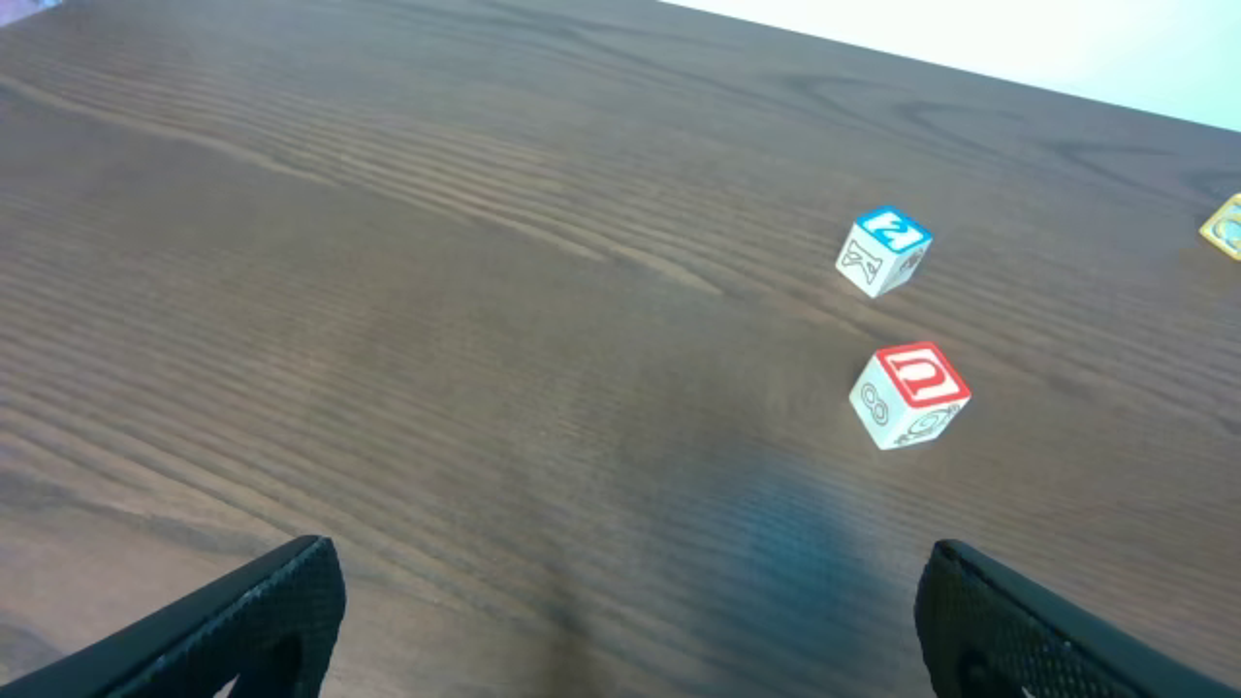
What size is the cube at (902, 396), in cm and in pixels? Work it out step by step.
Real size ≈ 4.2 cm
Edges: (864, 422), (951, 364)
Apparent size = sqrt((951 - 864)^2 + (422 - 364)^2) = 105 px
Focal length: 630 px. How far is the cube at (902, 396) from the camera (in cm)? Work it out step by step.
Depth = focal length * real size / apparent size = 630 * 4.2 / 105 = 25.2 cm
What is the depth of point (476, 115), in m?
0.403
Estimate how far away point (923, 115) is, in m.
0.463
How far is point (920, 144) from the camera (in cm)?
43.5
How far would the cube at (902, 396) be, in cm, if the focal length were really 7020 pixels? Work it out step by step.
Depth = focal length * real size / apparent size = 7020 * 4.2 / 105 = 280.8 cm
